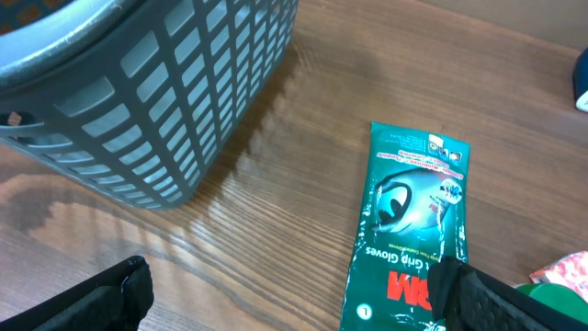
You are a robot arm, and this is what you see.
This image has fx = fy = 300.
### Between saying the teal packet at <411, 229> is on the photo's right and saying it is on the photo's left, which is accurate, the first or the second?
The first.

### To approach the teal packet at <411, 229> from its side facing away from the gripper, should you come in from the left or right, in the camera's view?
Right.

